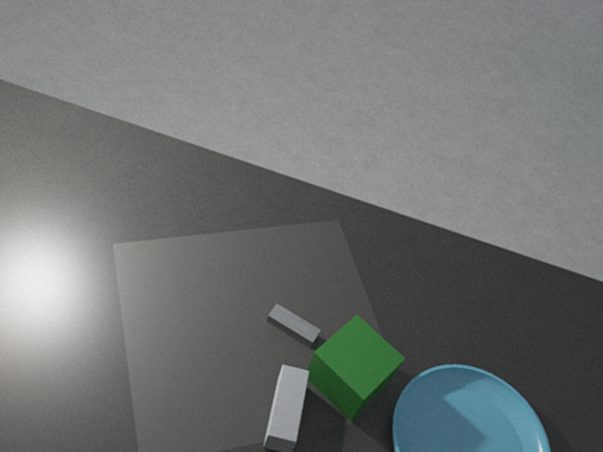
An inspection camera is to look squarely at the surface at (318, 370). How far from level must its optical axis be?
about 0°
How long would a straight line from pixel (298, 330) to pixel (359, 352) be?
about 0.092 meters
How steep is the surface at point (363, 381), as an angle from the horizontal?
about 0°
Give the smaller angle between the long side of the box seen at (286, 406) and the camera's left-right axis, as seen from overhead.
about 80°
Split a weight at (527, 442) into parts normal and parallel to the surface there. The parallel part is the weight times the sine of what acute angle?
about 23°
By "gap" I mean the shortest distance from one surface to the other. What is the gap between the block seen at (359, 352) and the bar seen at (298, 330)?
about 0.021 meters
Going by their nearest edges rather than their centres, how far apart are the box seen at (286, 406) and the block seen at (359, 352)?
about 0.008 meters
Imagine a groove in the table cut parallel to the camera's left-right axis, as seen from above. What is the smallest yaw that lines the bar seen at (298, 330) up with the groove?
about 30°
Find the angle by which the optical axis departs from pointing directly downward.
about 40°
